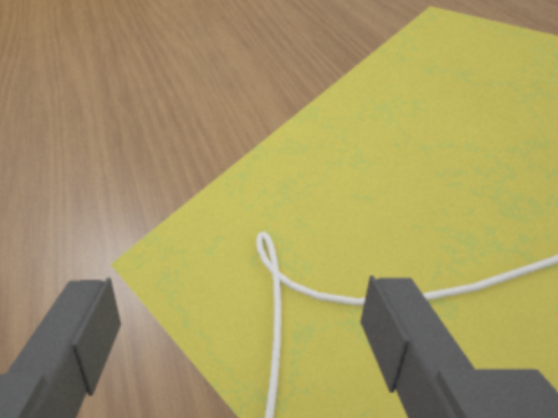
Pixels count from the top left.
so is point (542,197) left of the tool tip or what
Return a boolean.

false

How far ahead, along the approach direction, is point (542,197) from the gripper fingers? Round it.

11 cm

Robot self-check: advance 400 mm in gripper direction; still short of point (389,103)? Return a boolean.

false

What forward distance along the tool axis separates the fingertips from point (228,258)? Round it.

10 cm

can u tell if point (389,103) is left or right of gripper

right

